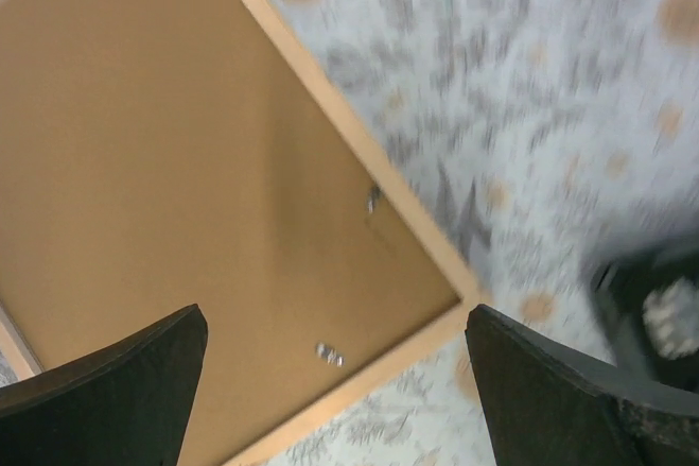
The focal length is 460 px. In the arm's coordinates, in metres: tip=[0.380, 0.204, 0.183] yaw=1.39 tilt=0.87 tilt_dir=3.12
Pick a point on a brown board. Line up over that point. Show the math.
Brown board: pixel (125, 138)
Going straight down, the gripper lands at: (388, 281)
Offset right in the image ~ -0.208 m
Offset up in the image ~ 0.113 m
Image right, in the arm's axes = (cos(yaw), sin(yaw)) = (cos(1.39), sin(1.39)) = (0.180, 0.984)
Image up, in the arm's axes = (-sin(yaw), cos(yaw)) = (-0.984, 0.180)
Move = offset right * image right + offset up * image up = -0.208 * (0.180, 0.984) + 0.113 * (-0.984, 0.180) = (-0.149, -0.184) m
New position = tip + move = (0.380, 0.204) + (-0.149, -0.184) = (0.231, 0.020) m
Length of the move = sqrt((-0.149)**2 + (-0.184)**2) = 0.237 m
Lined up already (within 0.02 m)? 0.237 >= 0.02, so no
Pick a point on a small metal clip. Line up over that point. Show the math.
Small metal clip: pixel (328, 355)
Going straight down, the gripper lands at: (388, 281)
Offset right in the image ~ -0.045 m
Offset up in the image ~ -0.055 m
Image right, in the arm's axes = (cos(yaw), sin(yaw)) = (cos(1.39), sin(1.39)) = (0.180, 0.984)
Image up, in the arm's axes = (-sin(yaw), cos(yaw)) = (-0.984, 0.180)
Move = offset right * image right + offset up * image up = -0.045 * (0.180, 0.984) + (-0.055) * (-0.984, 0.180) = (0.046, -0.054) m
New position = tip + move = (0.380, 0.204) + (0.046, -0.054) = (0.426, 0.150) m
Length of the move = sqrt(0.046**2 + (-0.054)**2) = 0.071 m
Lined up already (within 0.02 m)? 0.071 >= 0.02, so no
